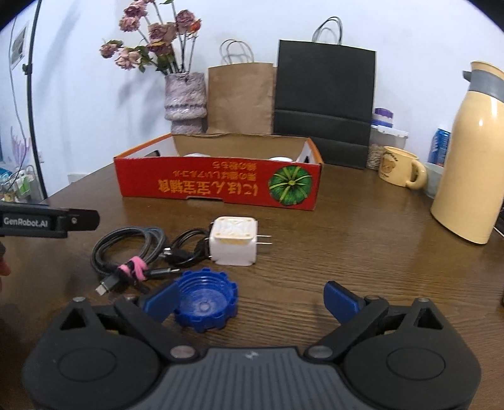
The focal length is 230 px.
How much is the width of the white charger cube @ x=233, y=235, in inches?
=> 1.7 in
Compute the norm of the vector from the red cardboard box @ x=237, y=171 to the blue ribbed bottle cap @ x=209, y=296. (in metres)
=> 0.194 m
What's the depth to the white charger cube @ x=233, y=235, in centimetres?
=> 21.5 cm
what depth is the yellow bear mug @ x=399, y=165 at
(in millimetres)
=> 449 mm
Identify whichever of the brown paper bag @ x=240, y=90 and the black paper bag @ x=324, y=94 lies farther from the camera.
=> the brown paper bag
